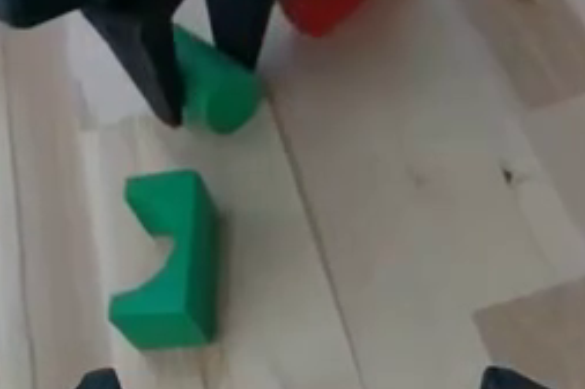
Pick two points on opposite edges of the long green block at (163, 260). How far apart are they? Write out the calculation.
Actual size ≈ 6.6 cm
Edge pixels: (163, 174), (163, 348)
Size in pixels = 348 − 174 = 174 px
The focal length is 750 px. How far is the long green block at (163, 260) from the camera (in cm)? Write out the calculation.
Depth = focal length × actual size ÷ size in pixels = 750 × 6.6 ÷ 174 = 28.4 cm
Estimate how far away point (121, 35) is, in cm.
27.6
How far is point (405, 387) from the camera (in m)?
0.254
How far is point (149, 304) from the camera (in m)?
0.262
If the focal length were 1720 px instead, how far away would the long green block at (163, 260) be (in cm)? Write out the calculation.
Depth = focal length × actual size ÷ size in pixels = 1720 × 6.6 ÷ 174 = 65.2 cm
